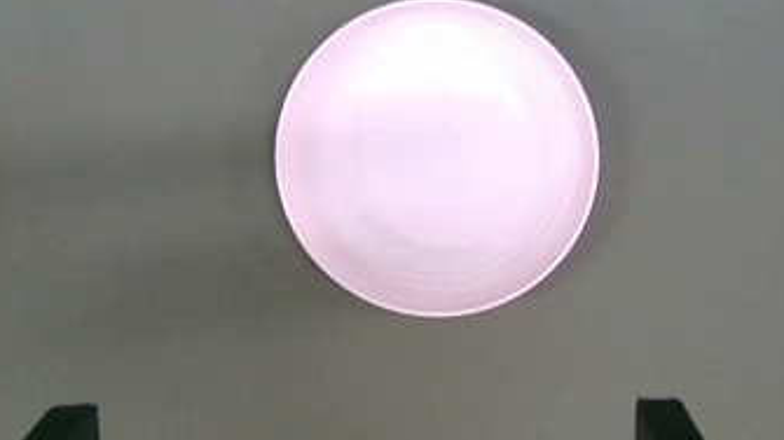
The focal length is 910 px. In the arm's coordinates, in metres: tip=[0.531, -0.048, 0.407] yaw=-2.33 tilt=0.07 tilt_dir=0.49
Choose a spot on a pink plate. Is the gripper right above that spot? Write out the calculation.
Pink plate: at (436, 157)
Spot straight below the gripper: (446, 121)
Gap right in the picture: about -0.006 m
Gap up in the picture: about -0.022 m
Picture right, in the arm's axes = (cos(yaw), sin(yaw)) = (cos(-2.33), sin(-2.33)) = (-0.688, -0.725)
Picture up, in the arm's axes = (-sin(yaw), cos(yaw)) = (0.725, -0.688)
Move = gap right * picture right + gap up * picture up = -0.006 * (-0.688, -0.725) + (-0.022) * (0.725, -0.688) = (-0.012, 0.019) m
Goal = tip + move = (0.531, -0.048) + (-0.012, 0.019) = (0.519, -0.029) m
Length of the move = sqrt((-0.012)^2 + 0.019^2) = 0.022 m
Lined up (within 0.02 m)? 0.022 >= 0.02, so no
